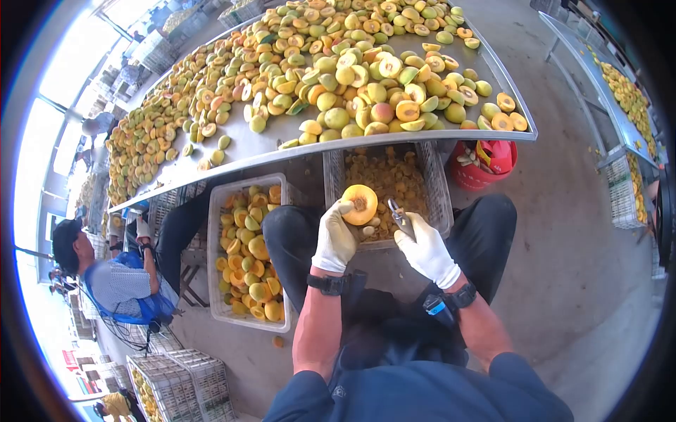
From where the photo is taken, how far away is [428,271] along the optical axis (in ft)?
1.079

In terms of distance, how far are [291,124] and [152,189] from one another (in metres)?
0.736

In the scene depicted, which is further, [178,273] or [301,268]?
[178,273]

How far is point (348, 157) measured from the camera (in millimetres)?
905

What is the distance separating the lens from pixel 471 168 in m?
0.639

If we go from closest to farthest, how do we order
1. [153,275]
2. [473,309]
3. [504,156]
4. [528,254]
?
[473,309] < [504,156] < [153,275] < [528,254]

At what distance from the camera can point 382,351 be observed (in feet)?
1.181

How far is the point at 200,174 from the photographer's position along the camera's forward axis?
0.581 metres

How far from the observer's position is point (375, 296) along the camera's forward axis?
50.8 cm

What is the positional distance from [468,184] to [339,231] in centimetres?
60.3

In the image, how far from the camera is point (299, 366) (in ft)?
1.005

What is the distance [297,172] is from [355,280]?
2.247ft

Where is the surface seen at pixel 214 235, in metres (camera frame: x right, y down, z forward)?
(-0.500, 0.068, 0.716)

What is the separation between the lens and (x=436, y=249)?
33.7 centimetres

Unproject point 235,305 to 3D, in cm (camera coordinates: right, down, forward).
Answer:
(-41.1, 33.0, 69.3)

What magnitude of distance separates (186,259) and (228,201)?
0.595 meters

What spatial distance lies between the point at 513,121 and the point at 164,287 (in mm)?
1304

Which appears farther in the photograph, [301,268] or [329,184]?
[329,184]

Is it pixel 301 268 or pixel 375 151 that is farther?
pixel 375 151

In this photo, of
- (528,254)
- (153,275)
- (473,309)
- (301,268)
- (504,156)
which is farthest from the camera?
(528,254)

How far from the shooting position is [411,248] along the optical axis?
0.351 m

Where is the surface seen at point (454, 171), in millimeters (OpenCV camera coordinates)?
(424, -182, 750)

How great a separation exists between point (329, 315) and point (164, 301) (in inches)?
31.60
